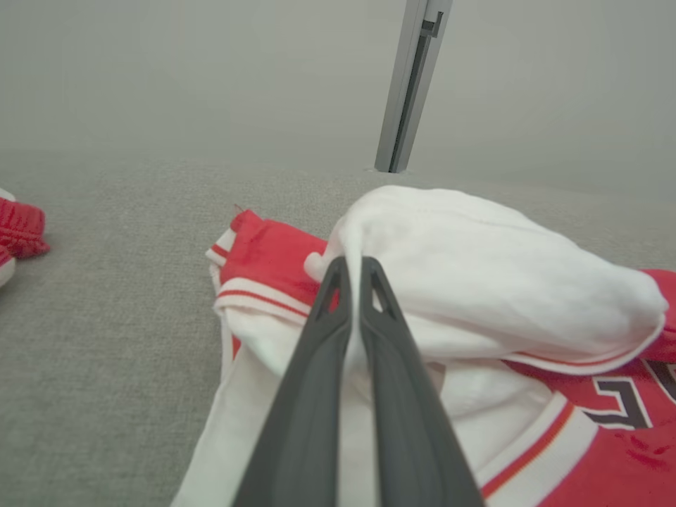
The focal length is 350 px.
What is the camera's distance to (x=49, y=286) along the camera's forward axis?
177 mm

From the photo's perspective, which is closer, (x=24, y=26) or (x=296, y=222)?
(x=296, y=222)

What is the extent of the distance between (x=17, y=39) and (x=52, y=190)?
42.7cm

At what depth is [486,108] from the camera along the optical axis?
57.5 centimetres

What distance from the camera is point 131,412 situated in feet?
0.44

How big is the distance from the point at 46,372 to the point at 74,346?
0.54 inches

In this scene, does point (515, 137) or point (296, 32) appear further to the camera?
point (515, 137)

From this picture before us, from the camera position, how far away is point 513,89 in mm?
554

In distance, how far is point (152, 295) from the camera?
0.588 feet

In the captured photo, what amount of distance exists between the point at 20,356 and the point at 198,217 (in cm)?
11.9

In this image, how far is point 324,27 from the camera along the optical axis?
0.49m

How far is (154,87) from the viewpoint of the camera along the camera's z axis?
1.761ft

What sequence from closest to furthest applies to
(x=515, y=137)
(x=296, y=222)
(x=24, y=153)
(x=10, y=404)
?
(x=10, y=404)
(x=296, y=222)
(x=24, y=153)
(x=515, y=137)

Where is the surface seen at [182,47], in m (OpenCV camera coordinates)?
(-0.226, -0.301, 0.503)

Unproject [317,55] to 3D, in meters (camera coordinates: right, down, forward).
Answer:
(-0.030, -0.301, 0.515)

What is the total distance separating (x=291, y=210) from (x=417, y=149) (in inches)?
17.28

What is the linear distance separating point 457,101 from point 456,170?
130mm

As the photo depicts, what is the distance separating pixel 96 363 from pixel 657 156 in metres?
0.93

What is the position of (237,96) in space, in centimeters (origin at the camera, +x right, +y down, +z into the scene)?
(-15.8, -25.0, 54.9)

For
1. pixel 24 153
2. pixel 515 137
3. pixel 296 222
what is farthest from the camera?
pixel 515 137

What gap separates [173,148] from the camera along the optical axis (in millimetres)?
598

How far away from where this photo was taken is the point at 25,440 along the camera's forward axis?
124 millimetres

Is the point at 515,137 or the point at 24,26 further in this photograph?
the point at 515,137
